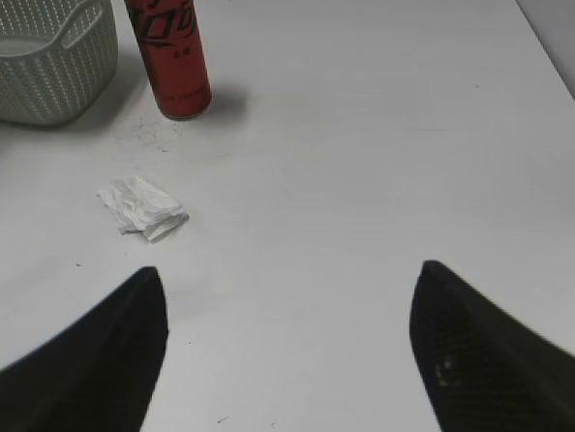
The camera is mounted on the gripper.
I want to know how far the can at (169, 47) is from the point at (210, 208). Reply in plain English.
The distance is about 5.5 inches.
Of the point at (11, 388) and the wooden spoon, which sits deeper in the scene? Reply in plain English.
I can't see the wooden spoon here.
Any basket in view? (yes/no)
Yes
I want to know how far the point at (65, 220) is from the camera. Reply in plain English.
That's 15.3 inches.
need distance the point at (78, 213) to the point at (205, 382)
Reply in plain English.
They're about 7.1 inches apart.
